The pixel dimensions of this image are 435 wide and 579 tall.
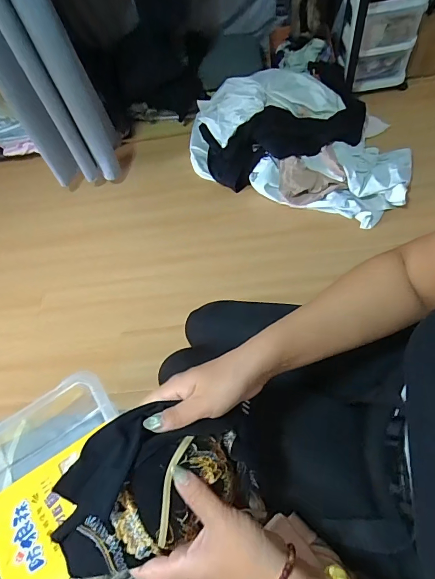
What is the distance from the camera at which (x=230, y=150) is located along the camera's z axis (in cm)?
135.5

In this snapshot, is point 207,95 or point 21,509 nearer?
point 21,509

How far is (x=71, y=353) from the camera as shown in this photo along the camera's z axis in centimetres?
116.6

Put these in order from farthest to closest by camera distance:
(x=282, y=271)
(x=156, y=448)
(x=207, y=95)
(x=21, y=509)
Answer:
1. (x=207, y=95)
2. (x=282, y=271)
3. (x=21, y=509)
4. (x=156, y=448)

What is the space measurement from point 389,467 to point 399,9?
1402 mm

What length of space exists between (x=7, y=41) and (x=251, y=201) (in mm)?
880

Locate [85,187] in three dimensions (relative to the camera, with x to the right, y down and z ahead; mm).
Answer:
(-534, -414, 1494)

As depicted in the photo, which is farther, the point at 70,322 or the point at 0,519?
the point at 70,322

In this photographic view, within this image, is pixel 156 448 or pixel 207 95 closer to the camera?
pixel 156 448

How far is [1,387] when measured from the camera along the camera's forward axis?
1130 mm

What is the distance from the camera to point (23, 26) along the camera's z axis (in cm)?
107.2

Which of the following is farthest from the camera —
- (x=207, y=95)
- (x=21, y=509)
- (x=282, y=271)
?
(x=207, y=95)

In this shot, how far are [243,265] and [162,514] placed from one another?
3.125 ft

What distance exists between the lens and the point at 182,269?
1.244m

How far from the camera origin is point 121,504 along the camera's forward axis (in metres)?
0.325

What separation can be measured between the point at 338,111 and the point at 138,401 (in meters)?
1.186

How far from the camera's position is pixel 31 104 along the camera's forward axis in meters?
1.228

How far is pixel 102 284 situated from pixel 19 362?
35.6 centimetres

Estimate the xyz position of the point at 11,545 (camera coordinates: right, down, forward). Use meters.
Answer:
(-0.299, 0.373, 0.535)

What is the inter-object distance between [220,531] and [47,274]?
1.235 m

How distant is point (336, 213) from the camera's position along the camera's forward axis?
1.262 m

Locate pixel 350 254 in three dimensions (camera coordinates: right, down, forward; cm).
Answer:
(42.9, -11.3, 118.9)

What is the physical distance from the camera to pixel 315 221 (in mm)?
1273
